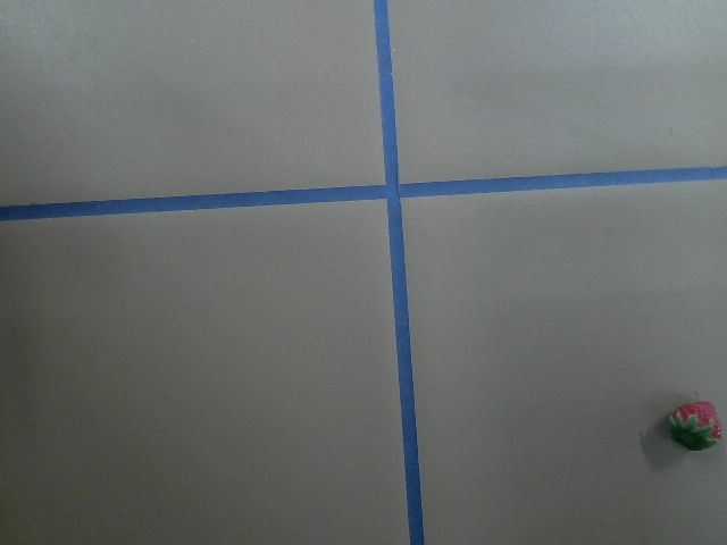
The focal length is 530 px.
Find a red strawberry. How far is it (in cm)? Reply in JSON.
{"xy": [695, 420], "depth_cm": 34.6}
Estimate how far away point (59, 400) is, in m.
0.357
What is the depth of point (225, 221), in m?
0.366
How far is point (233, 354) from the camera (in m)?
0.362
